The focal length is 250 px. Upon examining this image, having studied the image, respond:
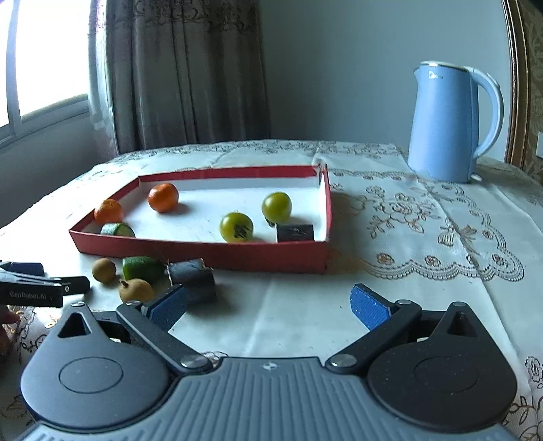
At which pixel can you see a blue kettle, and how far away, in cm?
(448, 122), 35.3 cm

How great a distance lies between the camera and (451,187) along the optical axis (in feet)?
1.22

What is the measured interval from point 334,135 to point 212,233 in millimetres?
1079

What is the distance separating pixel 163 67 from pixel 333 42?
0.78m

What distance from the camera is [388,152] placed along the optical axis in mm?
542

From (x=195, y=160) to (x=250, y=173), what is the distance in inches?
9.66

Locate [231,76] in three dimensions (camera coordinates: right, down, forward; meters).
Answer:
(-0.198, -0.770, 1.135)

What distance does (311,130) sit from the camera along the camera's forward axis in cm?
123.9

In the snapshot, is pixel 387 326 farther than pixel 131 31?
No

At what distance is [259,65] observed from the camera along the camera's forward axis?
1.20 metres

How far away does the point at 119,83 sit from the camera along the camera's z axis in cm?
70.0

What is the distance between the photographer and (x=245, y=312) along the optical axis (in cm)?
18.9

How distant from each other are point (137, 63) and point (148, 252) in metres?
0.87

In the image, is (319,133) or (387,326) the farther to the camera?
(319,133)

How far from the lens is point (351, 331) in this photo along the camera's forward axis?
16.5cm

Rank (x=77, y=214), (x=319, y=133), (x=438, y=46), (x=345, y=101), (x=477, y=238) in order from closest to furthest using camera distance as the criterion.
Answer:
(x=477, y=238)
(x=77, y=214)
(x=438, y=46)
(x=345, y=101)
(x=319, y=133)

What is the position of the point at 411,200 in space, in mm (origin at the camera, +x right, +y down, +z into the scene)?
(208, -39, 334)

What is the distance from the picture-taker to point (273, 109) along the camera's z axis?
1.30 metres
